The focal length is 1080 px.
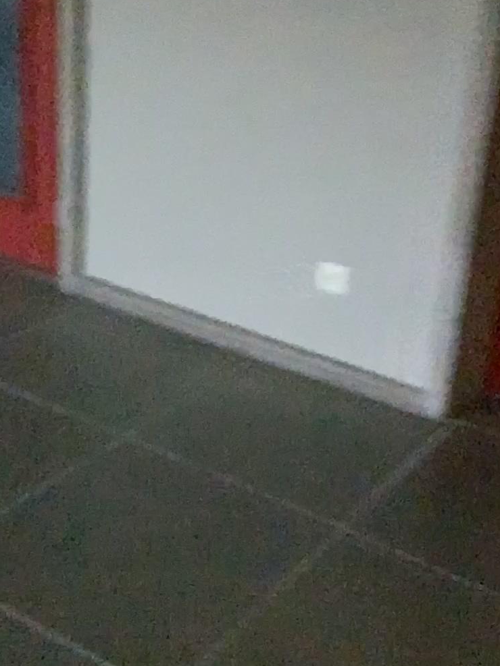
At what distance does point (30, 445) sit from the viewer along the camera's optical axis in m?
2.83

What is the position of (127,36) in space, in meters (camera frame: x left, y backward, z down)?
(0.39, -3.38, -0.94)

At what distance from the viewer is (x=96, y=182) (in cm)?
368

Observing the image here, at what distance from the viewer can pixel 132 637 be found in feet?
7.15

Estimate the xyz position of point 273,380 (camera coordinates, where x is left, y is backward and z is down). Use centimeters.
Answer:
(-7, -326, 14)

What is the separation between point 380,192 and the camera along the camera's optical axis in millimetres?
3047

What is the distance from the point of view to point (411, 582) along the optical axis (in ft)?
7.88

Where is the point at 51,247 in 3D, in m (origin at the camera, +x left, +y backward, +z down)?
(0.69, -3.75, -0.30)

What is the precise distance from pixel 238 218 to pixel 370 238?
45 centimetres

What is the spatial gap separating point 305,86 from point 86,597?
156cm

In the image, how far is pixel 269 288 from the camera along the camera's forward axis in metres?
3.35

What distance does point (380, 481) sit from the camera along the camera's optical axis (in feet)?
9.15

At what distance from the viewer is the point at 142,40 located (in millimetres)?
3339

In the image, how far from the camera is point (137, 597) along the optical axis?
2.31 m
